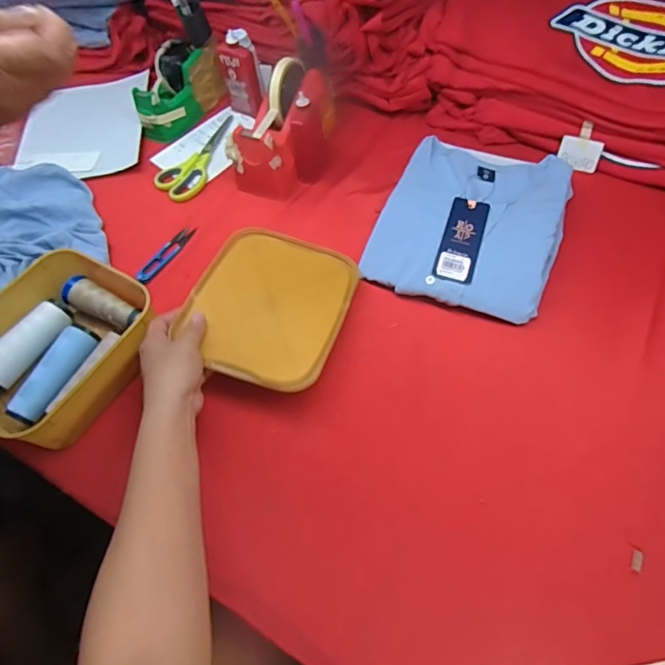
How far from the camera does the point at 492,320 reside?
1.790ft

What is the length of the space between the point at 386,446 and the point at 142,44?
834 millimetres

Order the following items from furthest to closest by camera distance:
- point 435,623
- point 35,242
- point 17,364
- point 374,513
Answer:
point 35,242, point 17,364, point 374,513, point 435,623

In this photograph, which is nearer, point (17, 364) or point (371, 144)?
point (17, 364)

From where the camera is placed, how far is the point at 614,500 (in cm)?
45.3

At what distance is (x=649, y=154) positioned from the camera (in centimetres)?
61.0

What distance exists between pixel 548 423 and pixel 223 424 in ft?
1.12

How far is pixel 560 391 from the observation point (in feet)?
1.66

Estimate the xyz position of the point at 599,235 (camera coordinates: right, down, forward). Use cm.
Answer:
(34.4, -12.4, 60.3)

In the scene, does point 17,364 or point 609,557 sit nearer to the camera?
point 609,557

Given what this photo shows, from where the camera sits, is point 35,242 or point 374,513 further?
point 35,242

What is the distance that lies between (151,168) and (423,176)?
1.377 feet

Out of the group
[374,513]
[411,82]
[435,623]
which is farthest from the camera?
[411,82]

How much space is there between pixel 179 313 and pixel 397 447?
0.911 ft

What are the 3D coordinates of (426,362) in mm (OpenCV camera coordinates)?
(110, 35, 552)

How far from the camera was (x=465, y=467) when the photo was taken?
50.8 centimetres

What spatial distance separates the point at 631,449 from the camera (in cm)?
46.4

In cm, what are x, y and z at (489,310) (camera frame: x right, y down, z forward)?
(18.0, -2.4, 54.2)

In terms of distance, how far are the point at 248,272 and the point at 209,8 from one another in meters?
0.51

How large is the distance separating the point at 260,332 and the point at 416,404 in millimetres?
193

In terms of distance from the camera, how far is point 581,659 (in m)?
0.40

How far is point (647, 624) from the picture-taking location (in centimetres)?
39.8

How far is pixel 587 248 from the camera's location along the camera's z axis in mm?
594
